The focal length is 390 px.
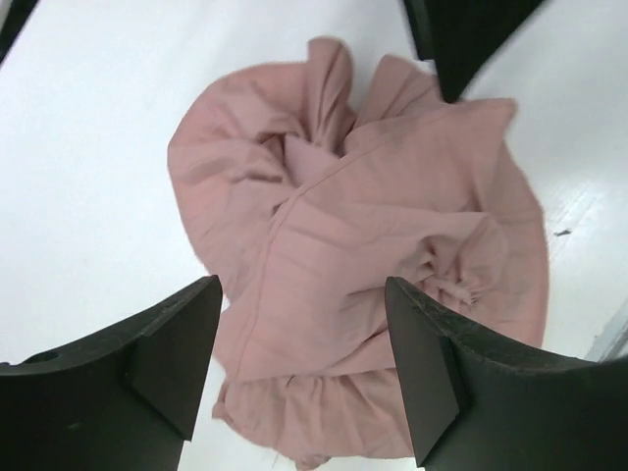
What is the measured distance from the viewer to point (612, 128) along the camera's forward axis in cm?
32.3

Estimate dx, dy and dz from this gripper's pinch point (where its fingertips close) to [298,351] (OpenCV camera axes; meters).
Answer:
(-0.007, 0.062, 0.121)

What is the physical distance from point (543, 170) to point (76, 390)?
1.213 ft

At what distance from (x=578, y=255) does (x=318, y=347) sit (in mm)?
237

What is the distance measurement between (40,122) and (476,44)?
0.453m

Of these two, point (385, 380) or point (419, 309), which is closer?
point (419, 309)

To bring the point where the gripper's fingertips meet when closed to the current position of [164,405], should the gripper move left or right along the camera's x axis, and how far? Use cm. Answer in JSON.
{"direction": "left", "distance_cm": 3.2}

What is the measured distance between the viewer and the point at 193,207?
0.331 metres

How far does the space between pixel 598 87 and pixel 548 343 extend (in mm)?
224

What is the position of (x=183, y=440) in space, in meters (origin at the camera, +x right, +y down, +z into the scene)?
(-0.038, 0.057, 0.109)

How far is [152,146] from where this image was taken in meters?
0.399

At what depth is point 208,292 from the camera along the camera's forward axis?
133 mm

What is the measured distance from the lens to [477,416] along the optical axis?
2.58 inches

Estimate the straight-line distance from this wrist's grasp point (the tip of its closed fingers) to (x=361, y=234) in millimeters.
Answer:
114

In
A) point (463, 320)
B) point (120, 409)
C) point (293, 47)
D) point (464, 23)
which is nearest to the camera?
point (120, 409)

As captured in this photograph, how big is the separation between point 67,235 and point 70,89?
0.528 feet

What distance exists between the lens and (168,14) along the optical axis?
0.405 meters

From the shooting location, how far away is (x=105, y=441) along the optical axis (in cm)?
7.0

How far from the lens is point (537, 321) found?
1.024 ft

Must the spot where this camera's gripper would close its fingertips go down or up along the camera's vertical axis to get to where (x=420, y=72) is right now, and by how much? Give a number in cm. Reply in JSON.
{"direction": "up", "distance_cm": 16.0}

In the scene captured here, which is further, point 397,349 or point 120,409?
point 397,349

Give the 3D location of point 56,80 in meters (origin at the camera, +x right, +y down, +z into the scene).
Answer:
(-0.291, -0.179, 0.423)

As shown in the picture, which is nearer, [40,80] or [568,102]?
[568,102]

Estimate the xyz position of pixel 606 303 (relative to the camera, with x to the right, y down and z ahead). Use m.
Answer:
(0.244, 0.053, 0.319)

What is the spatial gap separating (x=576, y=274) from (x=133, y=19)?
506 millimetres

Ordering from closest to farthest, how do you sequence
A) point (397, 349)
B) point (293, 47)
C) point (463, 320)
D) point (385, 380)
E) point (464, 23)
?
point (463, 320)
point (397, 349)
point (464, 23)
point (385, 380)
point (293, 47)

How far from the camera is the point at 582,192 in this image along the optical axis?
326mm
